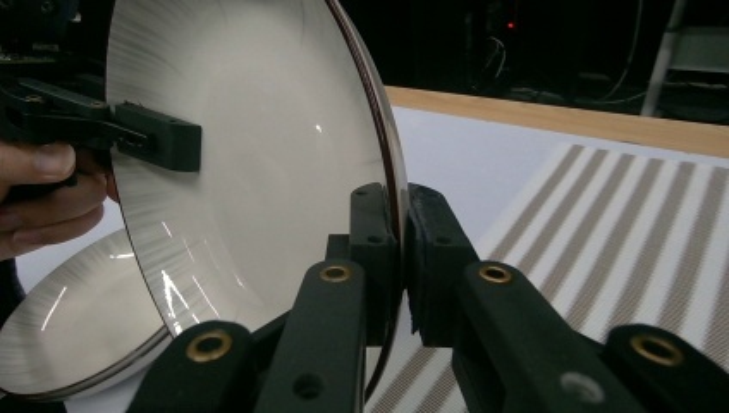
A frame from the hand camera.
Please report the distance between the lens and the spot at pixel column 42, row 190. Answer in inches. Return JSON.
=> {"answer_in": 8}
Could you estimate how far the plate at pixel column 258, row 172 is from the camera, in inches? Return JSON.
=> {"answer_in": 7}
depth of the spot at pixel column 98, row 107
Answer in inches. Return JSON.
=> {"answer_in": 7}
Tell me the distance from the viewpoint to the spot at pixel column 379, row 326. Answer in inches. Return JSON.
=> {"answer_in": 3}
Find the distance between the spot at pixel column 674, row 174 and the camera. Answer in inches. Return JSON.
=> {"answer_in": 13}
